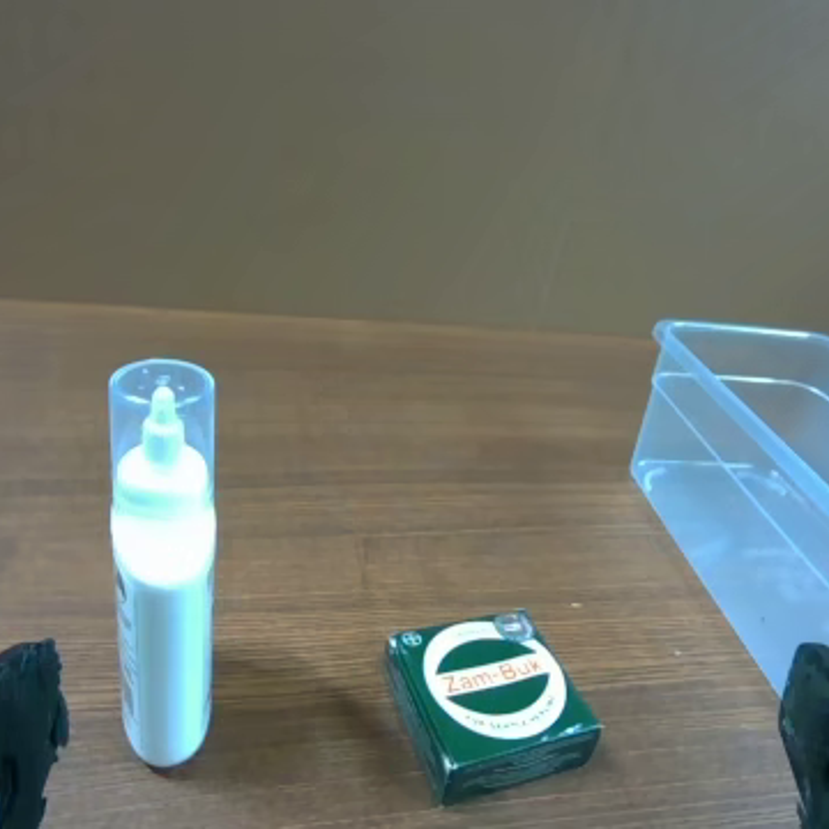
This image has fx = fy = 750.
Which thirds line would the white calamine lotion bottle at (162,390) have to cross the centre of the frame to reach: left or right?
Right
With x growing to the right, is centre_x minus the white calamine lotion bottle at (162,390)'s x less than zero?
No
